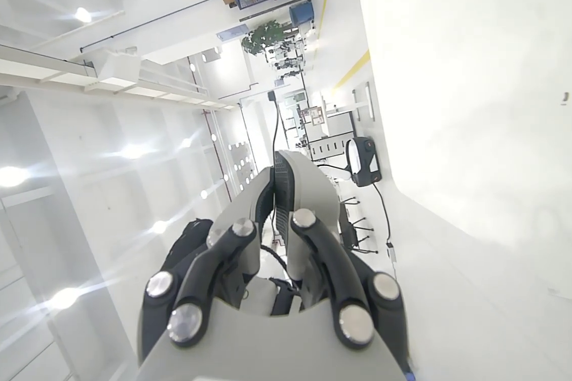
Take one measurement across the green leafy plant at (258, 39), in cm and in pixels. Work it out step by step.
Real span ≈ 108.0 cm
Edge pixels: (243, 48), (282, 26)
Span in pixels = √((282 - 243)² + (48 - 26)²) = 45 px
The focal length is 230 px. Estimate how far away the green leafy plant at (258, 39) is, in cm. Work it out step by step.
Depth = focal length × real span / span in pixels = 230 × 108.0 / 45 = 552.0 cm
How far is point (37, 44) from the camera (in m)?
3.999
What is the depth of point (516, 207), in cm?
27.5
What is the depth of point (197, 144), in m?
7.106
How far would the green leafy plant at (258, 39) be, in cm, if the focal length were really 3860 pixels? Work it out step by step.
Depth = focal length × real span / span in pixels = 3860 × 108.0 / 45 = 9264.0 cm
